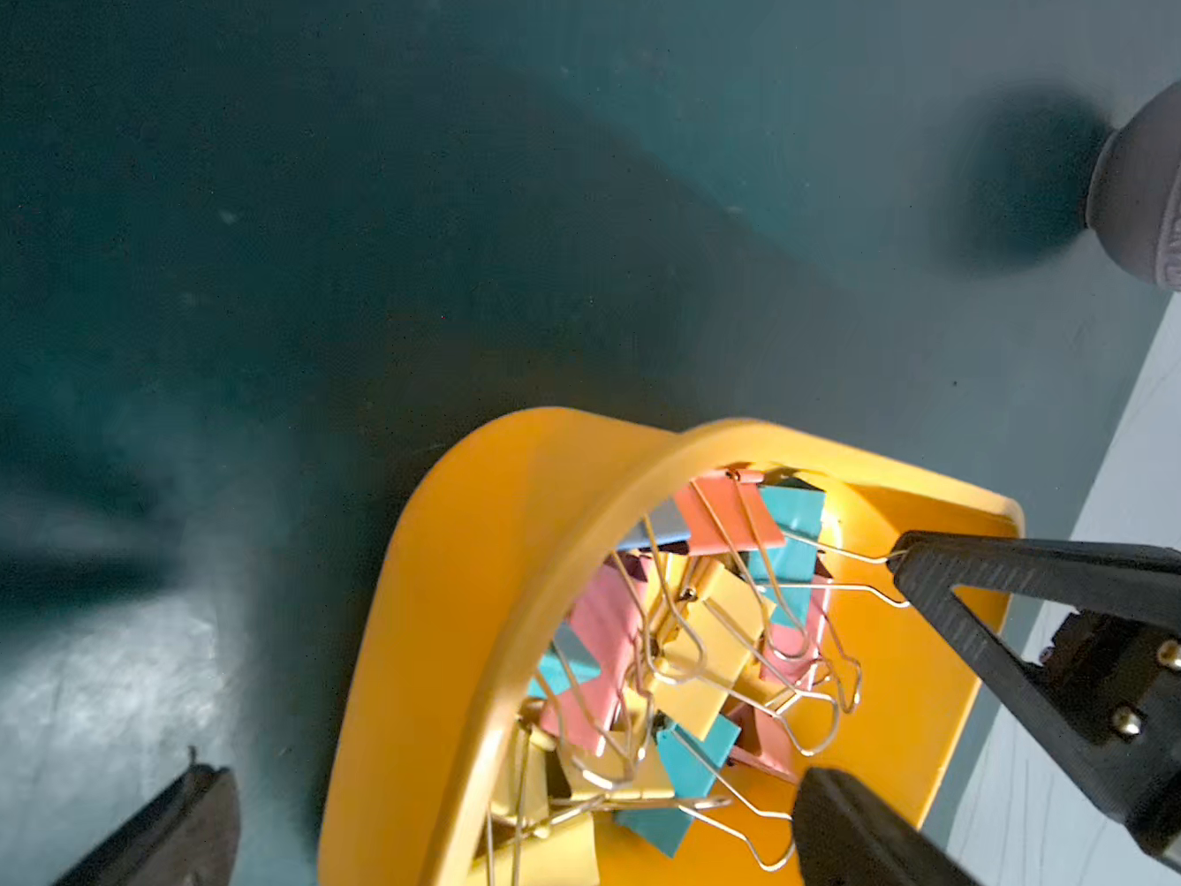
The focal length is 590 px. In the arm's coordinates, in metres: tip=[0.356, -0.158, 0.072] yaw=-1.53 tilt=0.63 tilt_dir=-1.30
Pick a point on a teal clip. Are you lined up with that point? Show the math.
Teal clip: at (794, 516)
Going straight down, the gripper lands at: (374, 623)
Offset right in the picture: about 0.135 m
Offset up in the picture: about 0.000 m
Picture right, in the arm's axes = (cos(yaw), sin(yaw)) = (cos(-1.53), sin(-1.53)) = (0.041, -0.999)
Picture up, in the arm's axes = (-sin(yaw), cos(yaw)) = (0.999, 0.041)
Move = offset right * picture right + offset up * picture up = 0.135 * (0.041, -0.999) + 0.000 * (0.999, 0.041) = (0.006, -0.135) m
New position = tip + move = (0.356, -0.158) + (0.006, -0.135) = (0.362, -0.293) m
Length of the move = sqrt(0.006^2 + (-0.135)^2) = 0.135 m
Lined up (within 0.02 m)? 0.135 >= 0.02, so no
